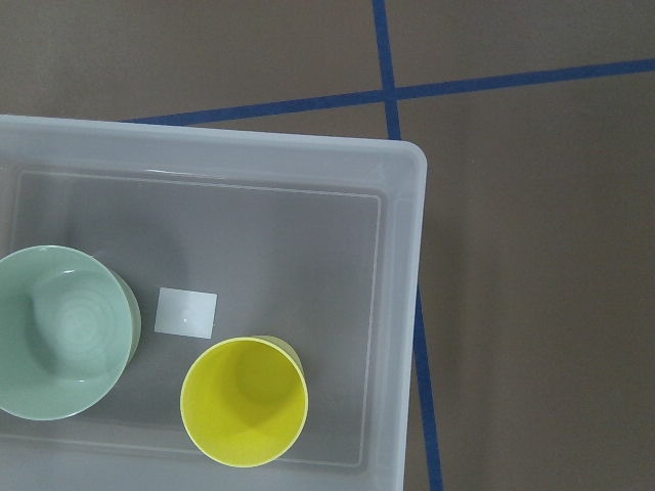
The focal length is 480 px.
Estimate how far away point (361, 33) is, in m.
0.385
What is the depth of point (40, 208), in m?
0.381
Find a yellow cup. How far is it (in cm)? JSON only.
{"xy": [244, 399], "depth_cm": 35.8}
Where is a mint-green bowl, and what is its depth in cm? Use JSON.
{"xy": [69, 312], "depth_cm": 37.3}
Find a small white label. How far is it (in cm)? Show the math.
Position in the image: (185, 312)
Endpoints: (156, 309), (213, 316)
Apparent size = sqrt((213 - 156)^2 + (316 - 309)^2) = 57 px
Real size ≈ 4.5 cm
Distance = focal length * real size / apparent size = 480 * 4.5 / 57 = 37.9 cm
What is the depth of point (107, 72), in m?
0.388
